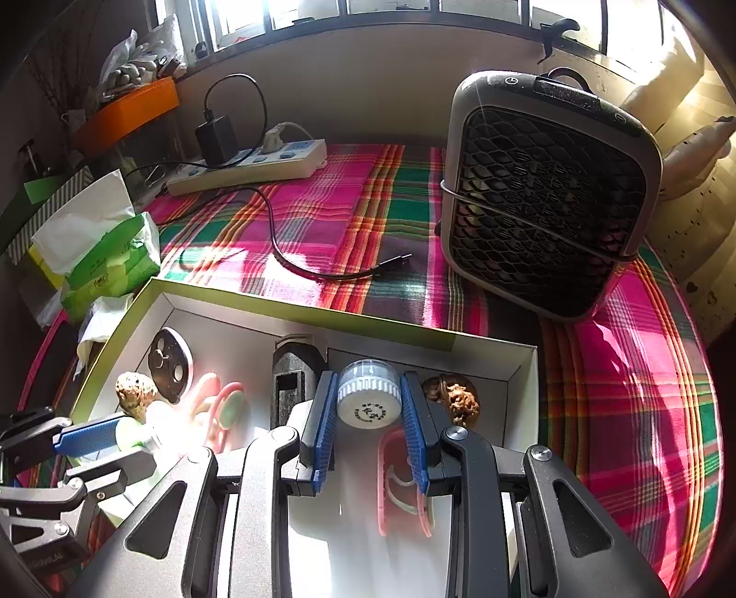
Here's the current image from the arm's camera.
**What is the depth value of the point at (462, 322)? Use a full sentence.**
The range from the camera to the point at (462, 322) is 0.159 meters.

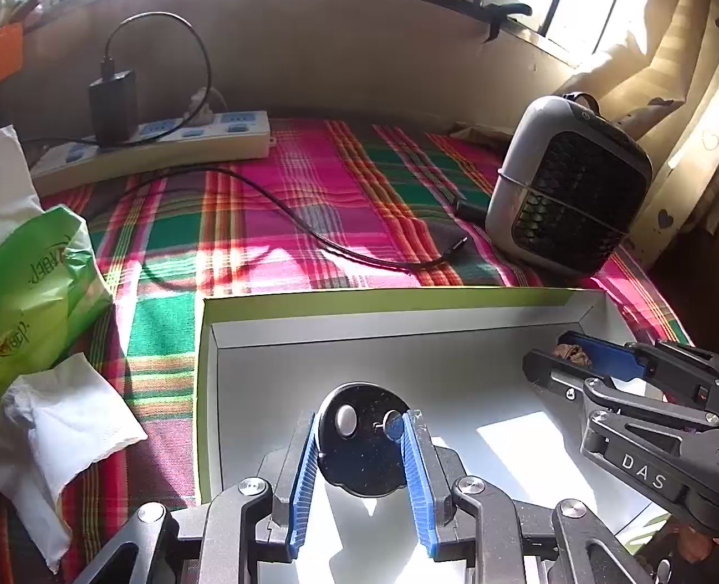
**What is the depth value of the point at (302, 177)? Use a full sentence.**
The range from the camera to the point at (302, 177) is 0.273 meters.

